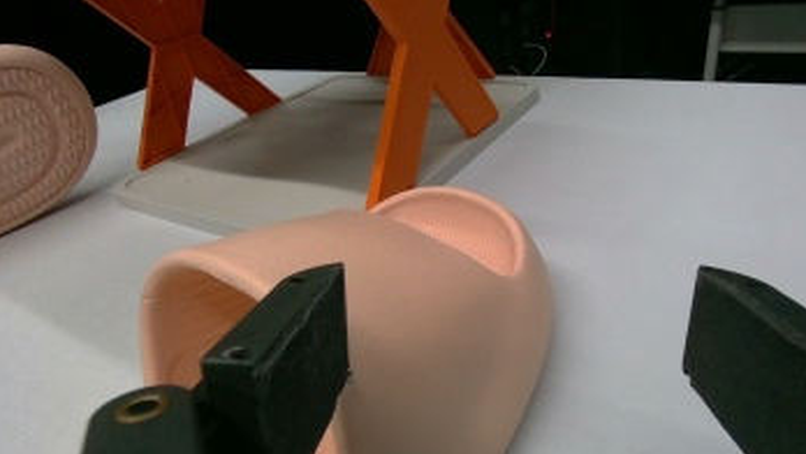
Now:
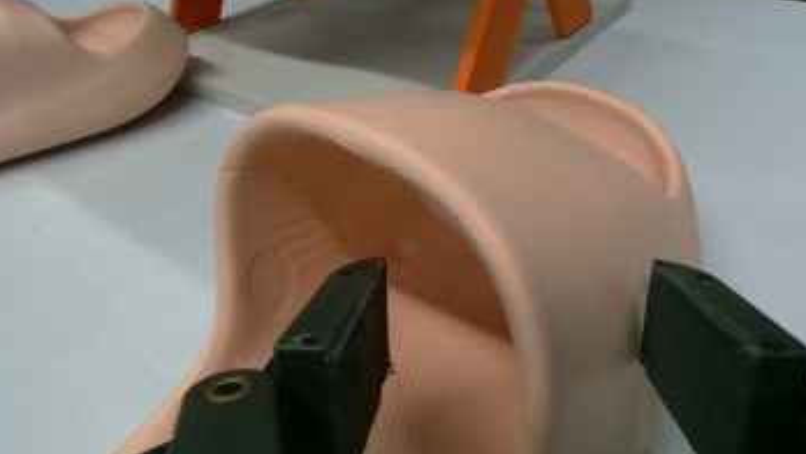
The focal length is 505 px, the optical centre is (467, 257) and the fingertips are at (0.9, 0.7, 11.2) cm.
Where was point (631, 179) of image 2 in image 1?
[467, 268]
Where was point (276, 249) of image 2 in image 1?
[193, 352]
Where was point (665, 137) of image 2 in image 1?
[519, 224]
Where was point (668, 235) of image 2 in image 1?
[500, 306]
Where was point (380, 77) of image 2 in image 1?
[314, 187]
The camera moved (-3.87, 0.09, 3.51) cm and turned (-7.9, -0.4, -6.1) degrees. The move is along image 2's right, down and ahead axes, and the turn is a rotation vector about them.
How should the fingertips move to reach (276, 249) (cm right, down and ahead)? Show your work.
In image 1: (193, 352)
Lens distortion: small
Without the rotation = (193, 352) rotated by (7.9, 0.4, 6.1) degrees = (196, 252)
Disparity in x = 196 - 276 = -80 px
Pixels from centre = 196 - 467 = -271 px
Depth = (focal length * move right - pixels from centre * move ahead) / disparity = (505 * (-3.87) - (-271) * 3.51) / (-80) = (-1954.35 - (-951.21)) / (-80) = -1003.14 / (-80) = 12.5 cm
Right of the camera = (x - centre x) * depth / focal length = (276 - 467) * 12.5 / 505 = -4.7 cm
Down from the camera = (y - centre y) * depth / focal length = (249 - 257) * 12.5 / 505 = -0.2 cm
Offset = (right, down, depth) - fingertips = (-4.7, -0.2, 12.5) - (0.9, 0.7, 11.2) = (-5.6, -0.9, 1.3) cm
Is that point where the fingertips would close? no
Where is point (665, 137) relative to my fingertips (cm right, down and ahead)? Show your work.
In image 1: (519, 224)
Lens distortion: small
Without the rotation = (519, 224) rotated by (7.9, 0.4, 6.1) degrees = (531, 159)
Disparity in x = 531 - 665 = -134 px
Pixels from centre = 531 - 467 = 64 px
Depth = (focal length * move right - pixels from centre * move ahead) / disparity = (505 * (-3.87) - 64 * 3.51) / (-134) = (-1954.35 - 224.64) / (-134) = -2178.99 / (-134) = 16.3 cm
Right of the camera = (x - centre x) * depth / focal length = (665 - 467) * 16.3 / 505 = 6.4 cm
Down from the camera = (y - centre y) * depth / focal length = (137 - 257) * 16.3 / 505 = -3.9 cm
Offset = (right, down, depth) - fingertips = (6.4, -3.9, 16.3) - (0.9, 0.7, 11.2) = (5.5, -4.6, 5.1) cm
Is that point where the fingertips would close? no
